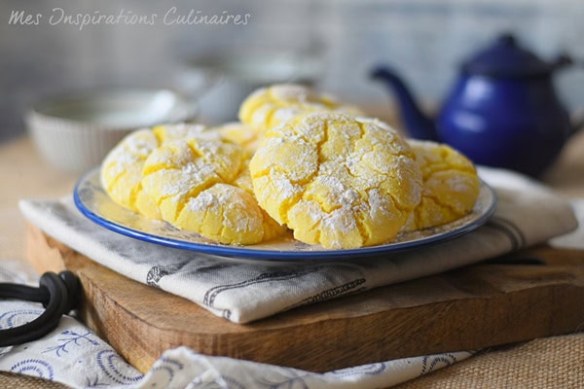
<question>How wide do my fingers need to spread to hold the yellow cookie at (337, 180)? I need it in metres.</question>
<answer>0.080 m</answer>
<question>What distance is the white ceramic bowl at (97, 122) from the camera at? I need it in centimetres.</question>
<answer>79.1 cm</answer>
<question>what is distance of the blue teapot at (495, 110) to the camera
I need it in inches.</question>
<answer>29.4 in</answer>
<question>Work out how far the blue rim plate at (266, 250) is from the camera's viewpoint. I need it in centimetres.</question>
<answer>50.6 cm</answer>
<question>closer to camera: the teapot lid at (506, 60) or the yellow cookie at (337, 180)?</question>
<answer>the yellow cookie</answer>
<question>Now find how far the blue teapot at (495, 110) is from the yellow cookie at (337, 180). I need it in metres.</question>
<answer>0.268 m</answer>
